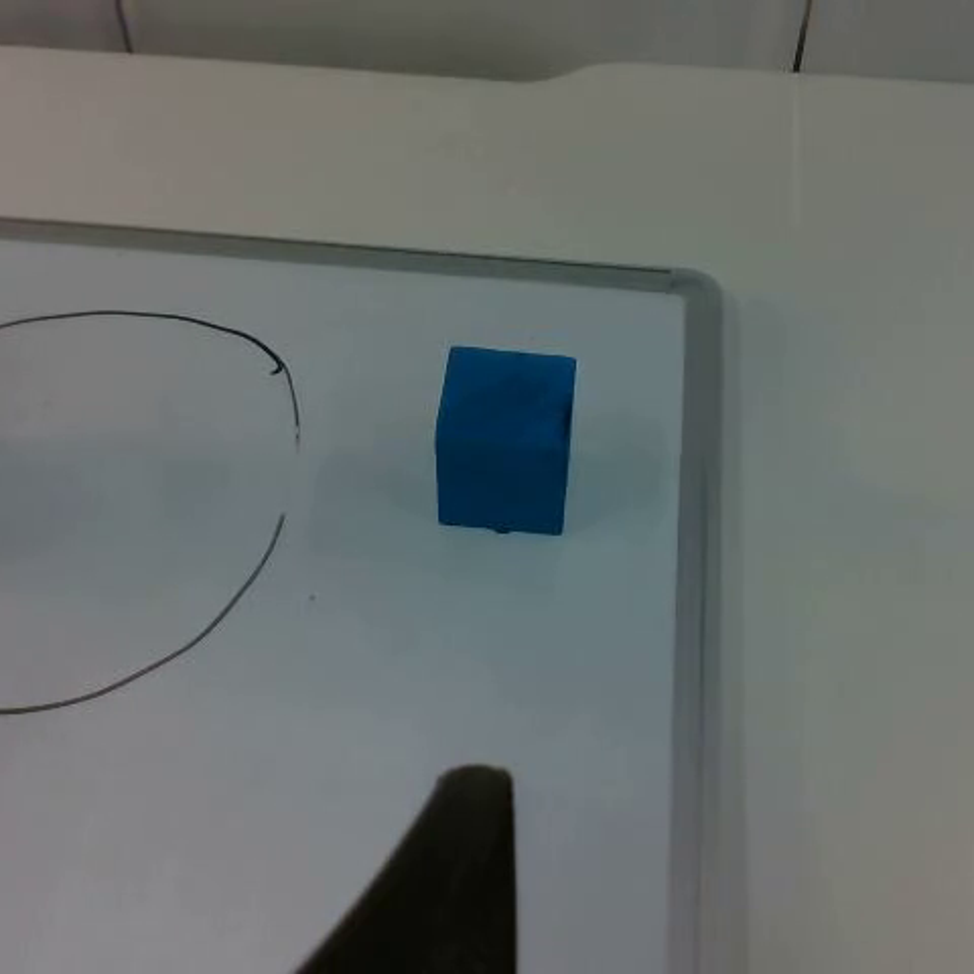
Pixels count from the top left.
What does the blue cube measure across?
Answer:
About 4.9 cm.
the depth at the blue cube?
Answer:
Roughly 44.1 cm from the viewpoint.
